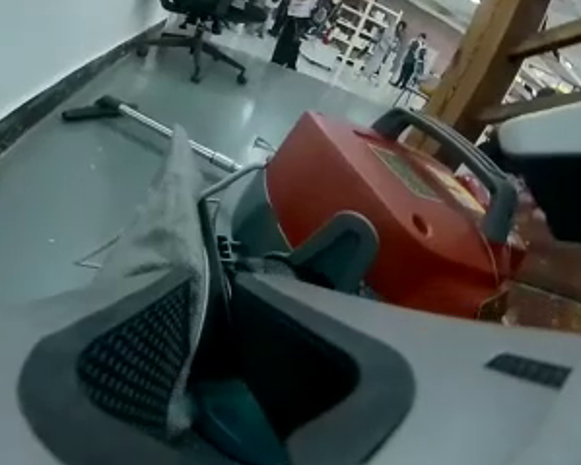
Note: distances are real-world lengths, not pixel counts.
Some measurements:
1. Please estimate how far the point at (471, 234) lies from the point at (317, 96).
Around 216.0 cm
2. Compare the depth of the vacuum at pixel (407, 209) and the point at (123, 55). Which is farther?
The point at (123, 55)
3. What depth would a depth sensor at the camera report for the point at (471, 234)?
Around 19.6 cm
4. How far off is the point at (317, 96) from whoever took this picture?
Around 209.9 cm
5. Is it more than 8 cm from the camera to the point at (309, 224)?
Yep
6. What is the distance between the camera and the point at (113, 232)?
Around 53.5 cm
7. depth of the point at (278, 195)
Around 21.5 cm
